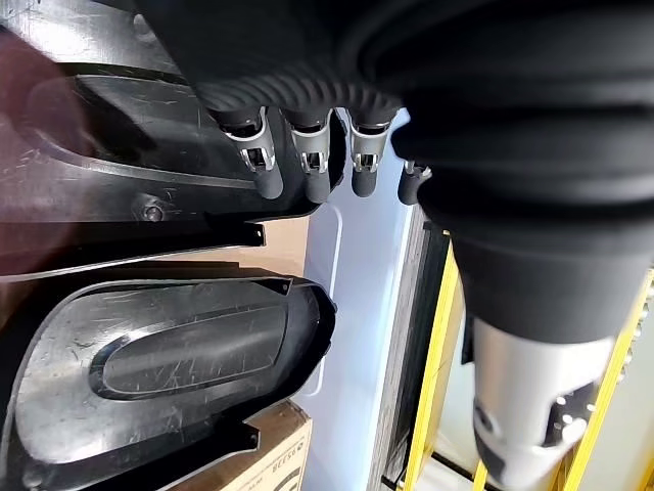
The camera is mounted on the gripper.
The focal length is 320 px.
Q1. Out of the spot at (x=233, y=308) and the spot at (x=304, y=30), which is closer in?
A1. spot at (x=304, y=30)

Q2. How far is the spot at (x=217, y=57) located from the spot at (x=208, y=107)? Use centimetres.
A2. 2.7

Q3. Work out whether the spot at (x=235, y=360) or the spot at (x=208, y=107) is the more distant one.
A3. spot at (x=235, y=360)

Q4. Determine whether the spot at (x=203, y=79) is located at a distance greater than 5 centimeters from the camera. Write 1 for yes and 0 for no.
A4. 1

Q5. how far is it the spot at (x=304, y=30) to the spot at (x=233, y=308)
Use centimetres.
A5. 25.4

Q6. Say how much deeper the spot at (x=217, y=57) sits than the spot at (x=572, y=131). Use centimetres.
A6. 2.9

